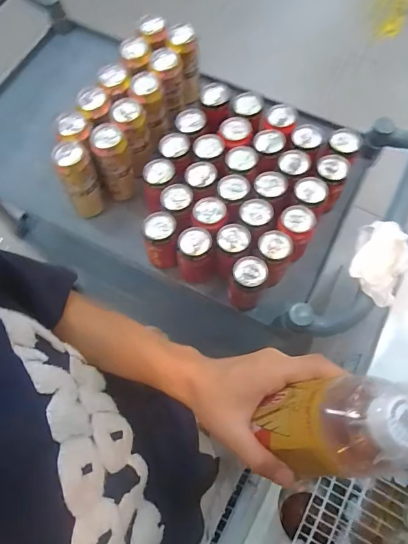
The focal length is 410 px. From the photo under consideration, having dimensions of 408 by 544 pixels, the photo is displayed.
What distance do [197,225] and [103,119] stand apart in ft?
0.85

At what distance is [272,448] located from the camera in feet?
1.02

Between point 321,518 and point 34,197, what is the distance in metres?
0.90

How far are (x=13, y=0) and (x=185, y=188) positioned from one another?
2.117 feet

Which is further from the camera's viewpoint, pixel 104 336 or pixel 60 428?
pixel 104 336

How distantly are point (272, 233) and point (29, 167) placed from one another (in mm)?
528

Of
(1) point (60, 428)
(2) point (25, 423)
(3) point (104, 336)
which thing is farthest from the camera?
(3) point (104, 336)

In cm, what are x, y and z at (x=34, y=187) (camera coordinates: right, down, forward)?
(-36.2, -18.1, 86.7)

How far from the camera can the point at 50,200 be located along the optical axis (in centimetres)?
87.9

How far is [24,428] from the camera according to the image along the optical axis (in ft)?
0.86

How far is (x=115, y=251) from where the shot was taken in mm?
822

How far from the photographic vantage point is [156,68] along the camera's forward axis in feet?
2.65

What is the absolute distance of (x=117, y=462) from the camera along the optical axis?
356mm

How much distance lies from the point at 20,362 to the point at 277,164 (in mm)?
587

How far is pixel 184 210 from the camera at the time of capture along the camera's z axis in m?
0.72

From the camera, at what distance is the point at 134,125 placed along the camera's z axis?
2.415 feet

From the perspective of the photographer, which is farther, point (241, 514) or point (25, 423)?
point (241, 514)

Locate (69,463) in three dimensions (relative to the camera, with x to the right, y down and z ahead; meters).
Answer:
(-0.094, 0.133, 0.282)

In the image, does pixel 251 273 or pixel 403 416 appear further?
pixel 251 273

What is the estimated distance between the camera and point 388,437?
231 mm

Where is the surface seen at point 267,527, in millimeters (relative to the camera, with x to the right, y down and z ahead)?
(168, 674, 1076)

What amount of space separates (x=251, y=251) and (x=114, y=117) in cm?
34.8

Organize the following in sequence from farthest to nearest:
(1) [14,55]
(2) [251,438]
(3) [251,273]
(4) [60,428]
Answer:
1. (1) [14,55]
2. (3) [251,273]
3. (2) [251,438]
4. (4) [60,428]
